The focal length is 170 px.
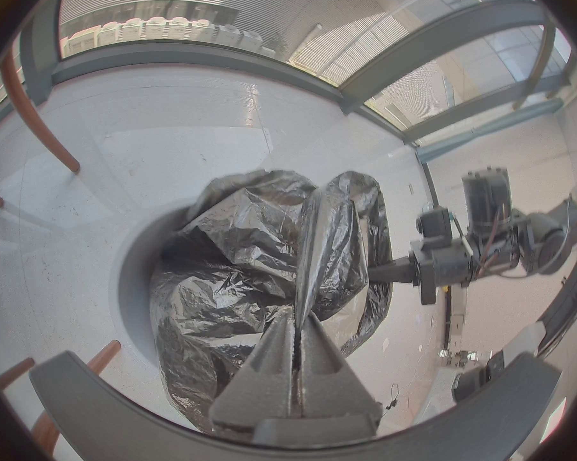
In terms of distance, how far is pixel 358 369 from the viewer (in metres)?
0.62

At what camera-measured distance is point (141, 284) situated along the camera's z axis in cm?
28.8

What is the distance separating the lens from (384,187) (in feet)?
3.35

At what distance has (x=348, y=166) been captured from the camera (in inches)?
31.95
